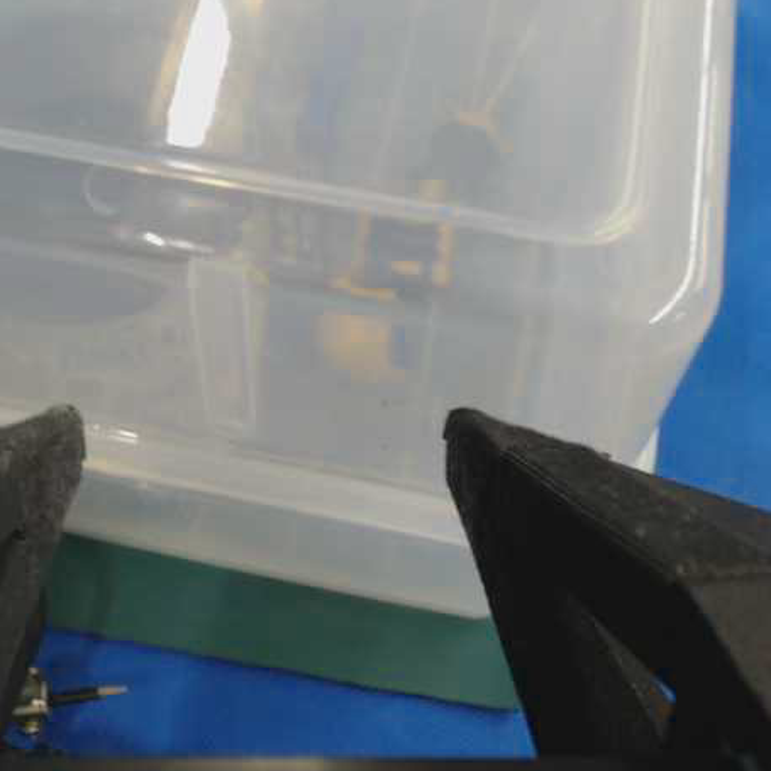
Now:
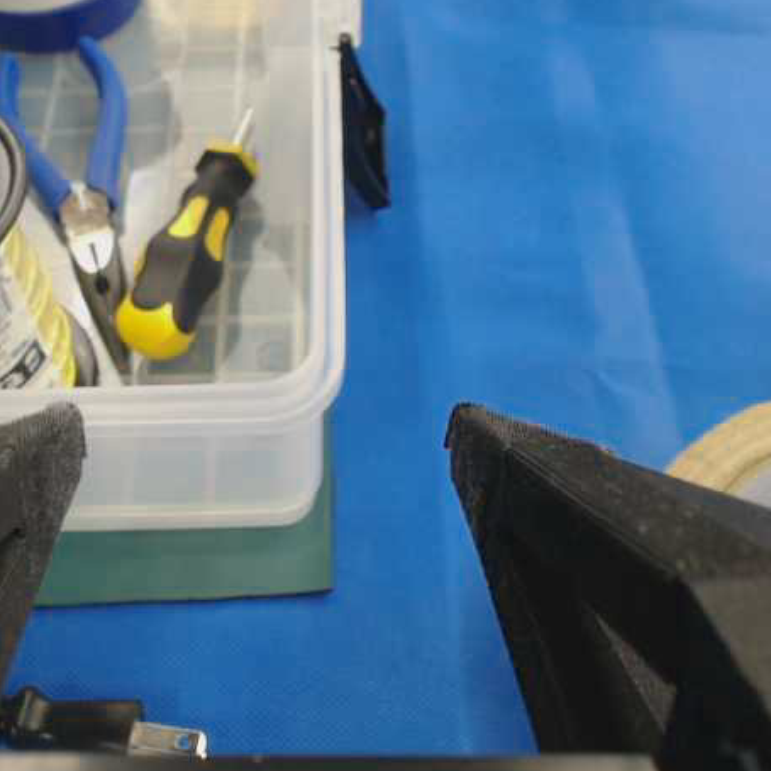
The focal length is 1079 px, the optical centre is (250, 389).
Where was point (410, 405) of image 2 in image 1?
hidden
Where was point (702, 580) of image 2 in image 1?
on the gripper
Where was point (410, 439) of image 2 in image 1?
hidden
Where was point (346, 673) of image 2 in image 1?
out of view
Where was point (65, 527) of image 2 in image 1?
[219, 567]
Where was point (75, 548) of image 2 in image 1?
[225, 589]
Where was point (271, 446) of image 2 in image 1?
hidden
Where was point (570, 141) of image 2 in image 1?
out of view
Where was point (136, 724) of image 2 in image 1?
out of view
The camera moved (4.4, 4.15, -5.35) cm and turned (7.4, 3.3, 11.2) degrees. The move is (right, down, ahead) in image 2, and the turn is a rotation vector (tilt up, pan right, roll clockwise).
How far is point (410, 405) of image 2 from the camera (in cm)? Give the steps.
Same point in image 1: hidden, so can't triangulate
Estimated depth ≈ 34.4 cm
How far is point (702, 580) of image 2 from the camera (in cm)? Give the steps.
Same point in image 1: it moves with the camera, so can't triangulate
Estimated depth ≈ 9.1 cm
